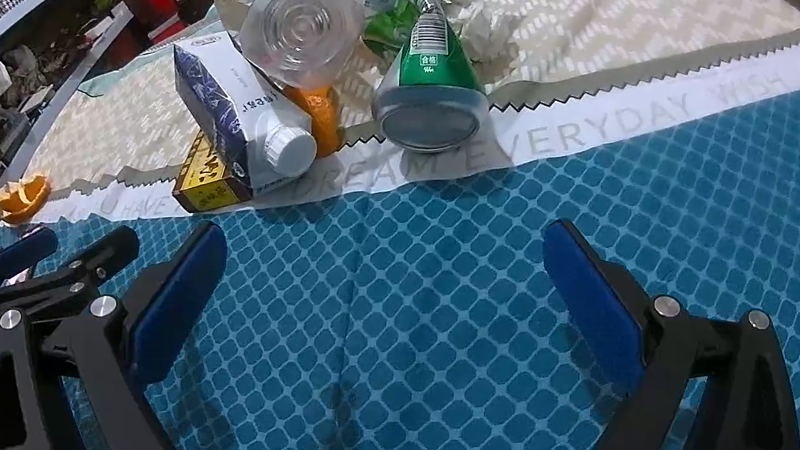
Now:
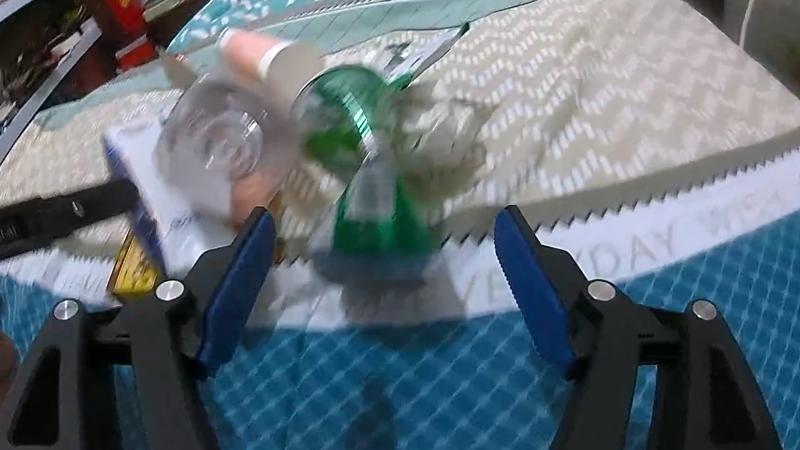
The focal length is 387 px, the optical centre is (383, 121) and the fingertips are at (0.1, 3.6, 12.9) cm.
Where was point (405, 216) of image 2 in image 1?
[460, 58]
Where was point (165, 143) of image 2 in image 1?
[243, 37]
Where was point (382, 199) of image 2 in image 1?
[441, 38]
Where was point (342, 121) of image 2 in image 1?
out of view
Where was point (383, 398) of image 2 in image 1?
[446, 238]
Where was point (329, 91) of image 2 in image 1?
out of view
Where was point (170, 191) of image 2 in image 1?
[245, 80]
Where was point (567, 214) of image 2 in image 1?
[592, 88]
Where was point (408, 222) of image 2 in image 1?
[463, 64]
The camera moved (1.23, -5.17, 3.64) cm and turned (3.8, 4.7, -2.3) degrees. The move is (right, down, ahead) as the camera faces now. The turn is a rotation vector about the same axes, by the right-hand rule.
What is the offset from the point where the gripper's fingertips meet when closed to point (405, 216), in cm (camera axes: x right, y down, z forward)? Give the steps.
Match in image 1: (460, 58)
Lens distortion: small
With the camera's turn undone = (460, 58) rotated by (-3.8, -4.7, 2.3) degrees = (429, 87)
Disparity in y = 87 − 216 = -129 px
Pixels from centre = 87 − 121 = -34 px
Depth = (focal length × move down − pixels from centre × move ahead) / disparity = (387 × (-5.17) − (-34) × 3.64) / (-129) = (-2000.79 − (-123.76)) / (-129) = -1877.03 / (-129) = 14.6 cm
Right of the camera = (x − centre x) × depth / focal length = (405 − 383) × 14.6 / 387 = 0.8 cm
Down from the camera = (y − centre y) × depth / focal length = (216 − 121) × 14.6 / 387 = 3.6 cm
From the fingertips = (right, down, depth) − fingertips = (0.8, 3.6, 14.6) − (0.1, 3.6, 12.9) = (0.7, 0.0, 1.7) cm
Between the fingers? no
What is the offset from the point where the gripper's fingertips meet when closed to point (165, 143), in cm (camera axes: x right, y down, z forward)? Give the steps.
Match in image 1: (243, 37)
Lens distortion: too large to triangulate
Depth by eye ≈ 15.1 cm
Right of the camera ≈ -9.6 cm
Down from the camera ≈ 1.0 cm
From the fingertips = (right, down, depth) − fingertips = (-9.6, 1.0, 15.1) − (0.1, 3.6, 12.9) = (-9.7, -2.6, 2.2) cm
Between the fingers? no
